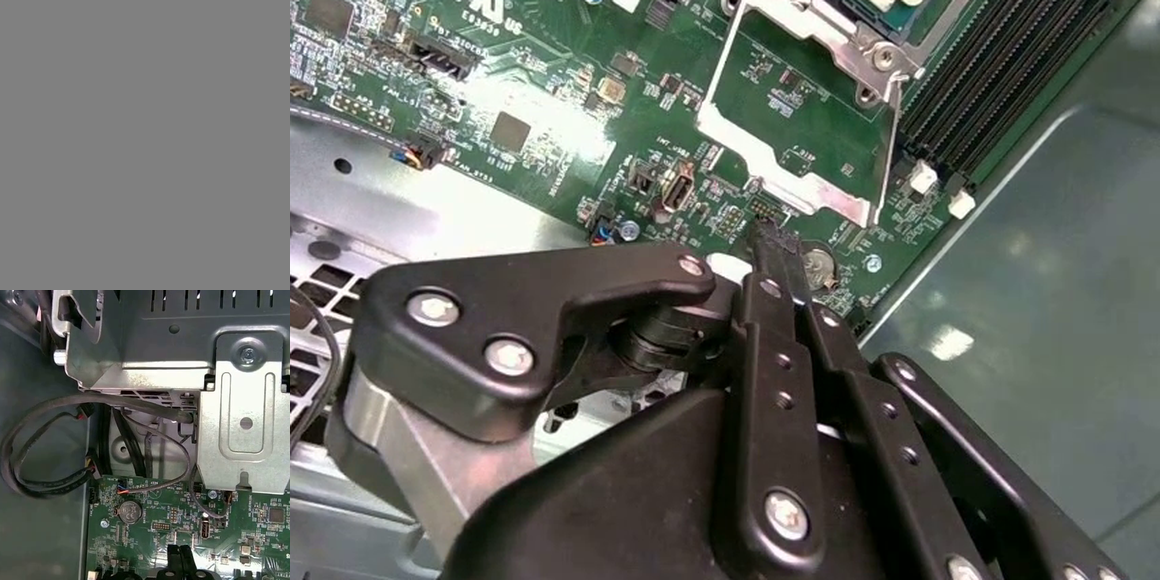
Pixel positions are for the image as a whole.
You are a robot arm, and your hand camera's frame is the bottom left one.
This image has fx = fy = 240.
hey which is further back, the metal bracket near [250, 410] or the coin battery near [129, 512]
coin battery
closest to cam between pixel [87, 462] and pixel [60, 324]?
pixel [60, 324]
What's the range from the camera to pixel [175, 332]? In inches, please. Number only.
4.9
Report the depth value at pixel [117, 504]. In inches, please. Number only.
8.5
How much distance separates the camera from pixel [22, 299]? In inches, please. Number only.
5.0
I want to know how far pixel [261, 462] is from the camera. In inches, please. Number only.
4.8
In this picture, how far from the camera is pixel [124, 537]? In inches, please. Number only.
8.5
